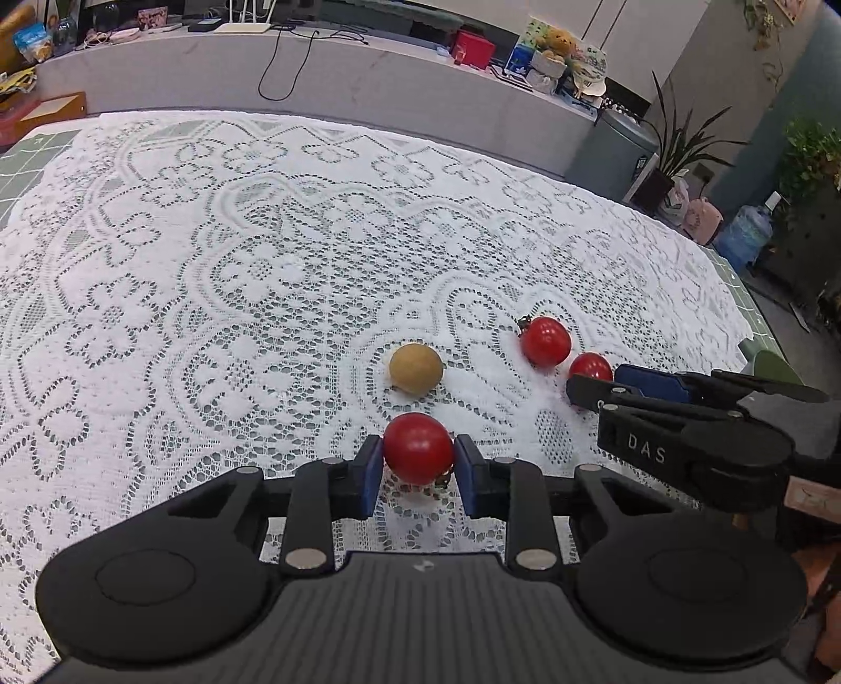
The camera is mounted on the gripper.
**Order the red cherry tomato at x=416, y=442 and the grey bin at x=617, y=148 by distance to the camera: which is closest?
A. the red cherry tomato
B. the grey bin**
A

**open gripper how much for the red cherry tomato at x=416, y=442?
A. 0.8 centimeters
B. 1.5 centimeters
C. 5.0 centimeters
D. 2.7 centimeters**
D

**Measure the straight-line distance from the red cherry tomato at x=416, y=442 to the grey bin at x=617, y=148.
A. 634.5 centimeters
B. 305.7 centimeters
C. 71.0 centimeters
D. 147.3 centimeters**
D

